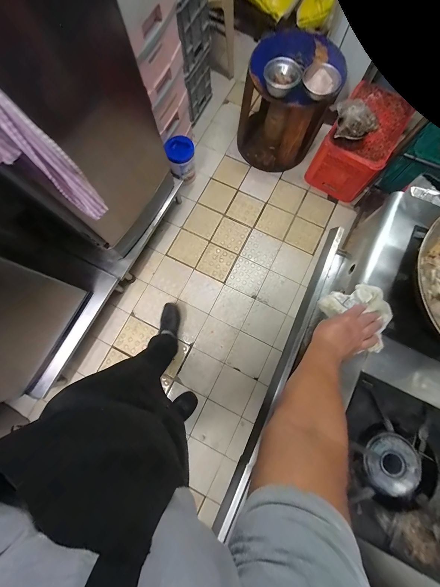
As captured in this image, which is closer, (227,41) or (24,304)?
(24,304)

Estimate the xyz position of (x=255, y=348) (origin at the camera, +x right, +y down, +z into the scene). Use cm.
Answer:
(19.8, 30.8, 130.0)

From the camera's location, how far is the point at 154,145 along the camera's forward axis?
3.380 feet

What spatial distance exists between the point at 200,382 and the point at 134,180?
3.448ft

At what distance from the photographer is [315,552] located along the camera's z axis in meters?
0.162

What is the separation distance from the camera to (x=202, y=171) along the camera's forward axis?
154.1 cm

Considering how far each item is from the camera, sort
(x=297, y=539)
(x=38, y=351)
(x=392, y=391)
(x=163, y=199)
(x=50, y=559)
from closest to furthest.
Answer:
(x=50, y=559), (x=297, y=539), (x=392, y=391), (x=38, y=351), (x=163, y=199)

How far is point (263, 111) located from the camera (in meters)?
1.486

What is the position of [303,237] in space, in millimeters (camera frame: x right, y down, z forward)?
(516, -348, 1442)

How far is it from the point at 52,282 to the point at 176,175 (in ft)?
2.793

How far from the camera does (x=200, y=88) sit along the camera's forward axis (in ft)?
4.846

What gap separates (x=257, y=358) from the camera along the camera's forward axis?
128.9cm

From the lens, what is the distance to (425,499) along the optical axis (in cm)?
51.1

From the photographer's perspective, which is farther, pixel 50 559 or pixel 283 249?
pixel 283 249

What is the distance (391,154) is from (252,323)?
1.161 meters

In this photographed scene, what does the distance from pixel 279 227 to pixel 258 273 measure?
12.64 inches

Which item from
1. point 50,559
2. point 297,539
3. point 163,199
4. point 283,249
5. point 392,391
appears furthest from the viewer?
point 283,249

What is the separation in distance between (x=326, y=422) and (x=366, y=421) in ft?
1.086

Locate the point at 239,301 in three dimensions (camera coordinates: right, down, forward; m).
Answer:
(0.116, 0.047, 1.361)

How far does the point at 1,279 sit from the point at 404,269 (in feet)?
3.822

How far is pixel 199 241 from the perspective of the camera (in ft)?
4.736

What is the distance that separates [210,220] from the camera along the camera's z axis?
4.821 feet

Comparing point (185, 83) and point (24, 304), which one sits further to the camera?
point (185, 83)
